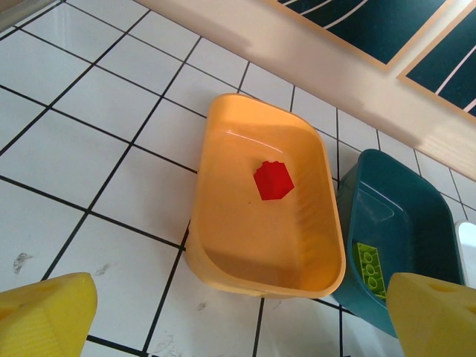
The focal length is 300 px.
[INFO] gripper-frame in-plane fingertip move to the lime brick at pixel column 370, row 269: 17 centimeters right and 19 centimeters down.
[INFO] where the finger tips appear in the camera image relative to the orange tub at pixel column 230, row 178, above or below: Below.
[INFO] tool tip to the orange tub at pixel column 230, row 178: 29 centimeters.
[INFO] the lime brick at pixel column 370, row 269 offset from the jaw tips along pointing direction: 21 centimeters.
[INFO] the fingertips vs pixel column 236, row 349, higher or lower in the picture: Higher.
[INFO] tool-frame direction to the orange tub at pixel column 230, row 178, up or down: Down.
